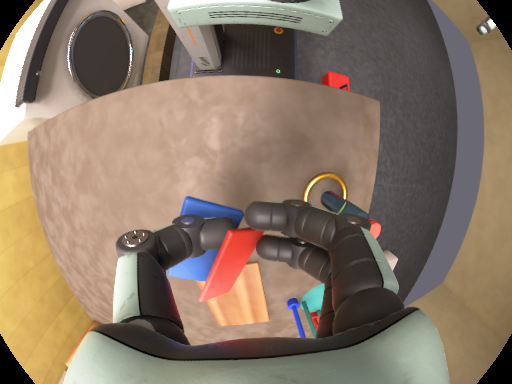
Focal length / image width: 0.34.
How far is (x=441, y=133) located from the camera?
44.18 inches

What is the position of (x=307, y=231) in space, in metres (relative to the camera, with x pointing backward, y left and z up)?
(-0.103, -0.031, -0.024)

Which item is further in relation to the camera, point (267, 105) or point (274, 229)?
point (267, 105)

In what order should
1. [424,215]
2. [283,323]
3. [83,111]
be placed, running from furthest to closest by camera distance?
1. [424,215]
2. [283,323]
3. [83,111]

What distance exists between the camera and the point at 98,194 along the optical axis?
10.53 inches

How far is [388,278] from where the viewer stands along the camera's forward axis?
4.3 cm

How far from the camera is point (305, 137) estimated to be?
0.890ft

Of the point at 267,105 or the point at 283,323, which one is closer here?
the point at 267,105

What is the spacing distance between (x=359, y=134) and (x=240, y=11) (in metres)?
0.319

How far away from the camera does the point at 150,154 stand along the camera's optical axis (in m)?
0.259

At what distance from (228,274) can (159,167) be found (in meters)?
0.219

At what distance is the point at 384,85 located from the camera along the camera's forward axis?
985 mm

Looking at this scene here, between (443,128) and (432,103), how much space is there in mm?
366

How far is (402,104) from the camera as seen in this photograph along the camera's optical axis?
40.64 inches

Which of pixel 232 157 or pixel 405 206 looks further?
pixel 405 206

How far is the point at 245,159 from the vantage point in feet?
0.901

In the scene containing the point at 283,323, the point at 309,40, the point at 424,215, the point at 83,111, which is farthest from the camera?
the point at 424,215

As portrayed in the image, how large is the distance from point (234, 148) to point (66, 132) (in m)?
0.415

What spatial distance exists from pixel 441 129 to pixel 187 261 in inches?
98.83

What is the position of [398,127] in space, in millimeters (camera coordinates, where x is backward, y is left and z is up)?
(-1089, -1218, 551)

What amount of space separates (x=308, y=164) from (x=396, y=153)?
1.442 metres

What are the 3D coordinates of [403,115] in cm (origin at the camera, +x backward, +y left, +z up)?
(-106.0, -129.6, 67.2)

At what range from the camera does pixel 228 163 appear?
0.901 ft
